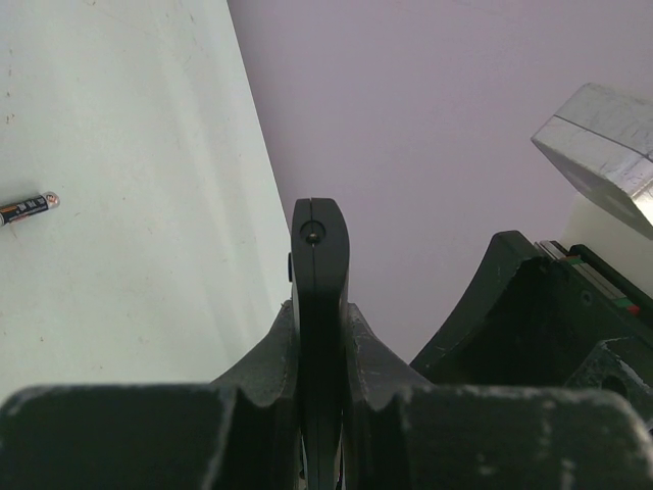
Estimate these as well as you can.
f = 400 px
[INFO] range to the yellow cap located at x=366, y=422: not in frame
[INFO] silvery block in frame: yes
